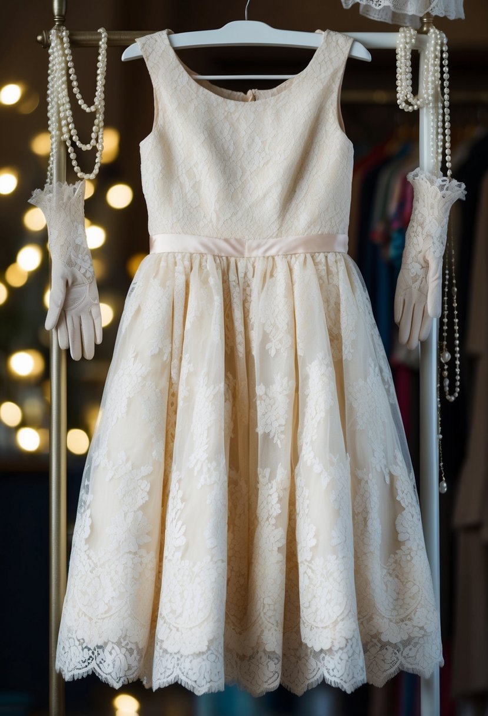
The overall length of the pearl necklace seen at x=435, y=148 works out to 2.6 ft.
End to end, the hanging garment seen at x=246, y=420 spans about 3.2 ft.
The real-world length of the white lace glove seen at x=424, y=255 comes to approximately 1.0 ft.
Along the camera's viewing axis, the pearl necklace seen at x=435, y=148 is 6.1 ft out.
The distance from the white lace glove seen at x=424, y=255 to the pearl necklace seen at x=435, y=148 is 0.7 ft.
